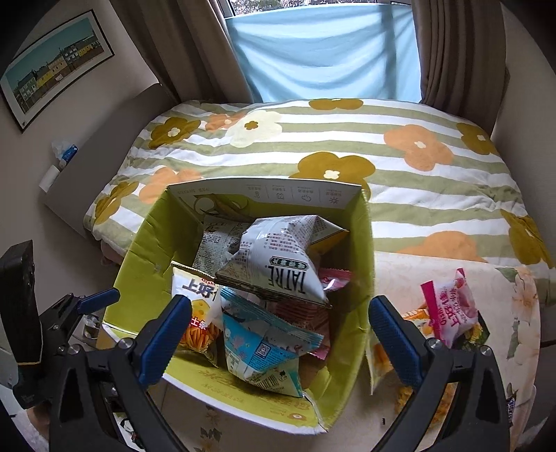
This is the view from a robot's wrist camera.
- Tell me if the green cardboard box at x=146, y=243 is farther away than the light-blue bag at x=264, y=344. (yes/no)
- Yes
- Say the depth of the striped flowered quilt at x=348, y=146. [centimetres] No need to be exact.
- 71 cm
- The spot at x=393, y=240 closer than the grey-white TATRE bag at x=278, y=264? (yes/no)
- No
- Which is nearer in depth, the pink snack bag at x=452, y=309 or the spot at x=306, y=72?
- The pink snack bag at x=452, y=309
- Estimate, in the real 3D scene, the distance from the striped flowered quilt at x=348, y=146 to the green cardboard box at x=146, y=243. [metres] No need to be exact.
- 0.71 m
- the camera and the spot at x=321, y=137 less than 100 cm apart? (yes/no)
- Yes
